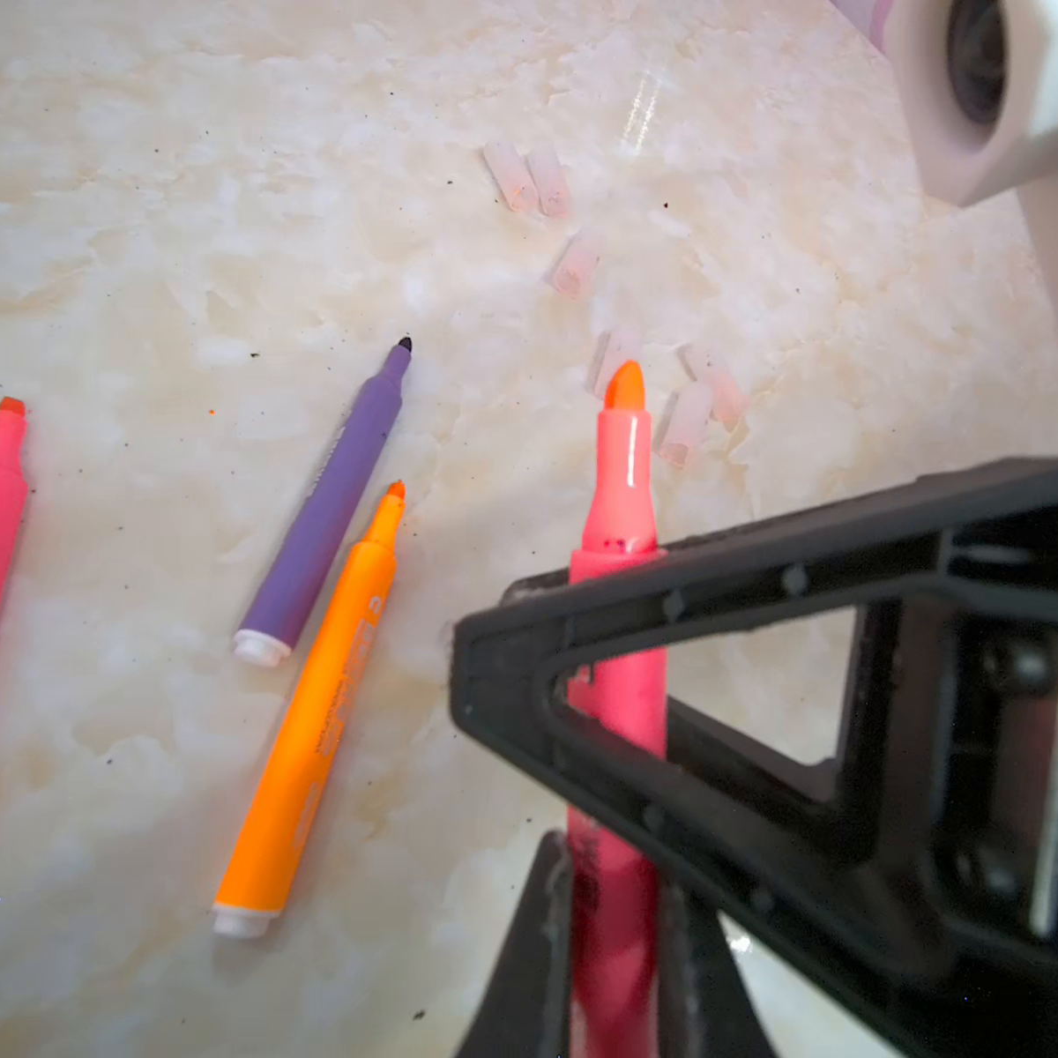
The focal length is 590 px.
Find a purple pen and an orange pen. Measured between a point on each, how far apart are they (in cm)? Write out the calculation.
Purple pen: at (283, 604), depth ≈ 17.2 cm
Orange pen: at (301, 762), depth ≈ 15.6 cm
Gap across the image ≈ 3.9 cm
Depth gap = 17.2 - 15.6 = 1.6 cm
Distance = √(gap across the image² + depth gap²) = √(3.9² + 1.6²) = 4.2 cm
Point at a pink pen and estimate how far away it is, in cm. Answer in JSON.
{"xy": [624, 692], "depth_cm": 8.6}
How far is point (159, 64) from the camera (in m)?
0.264
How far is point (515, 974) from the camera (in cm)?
6.4
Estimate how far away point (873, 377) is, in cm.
32.5
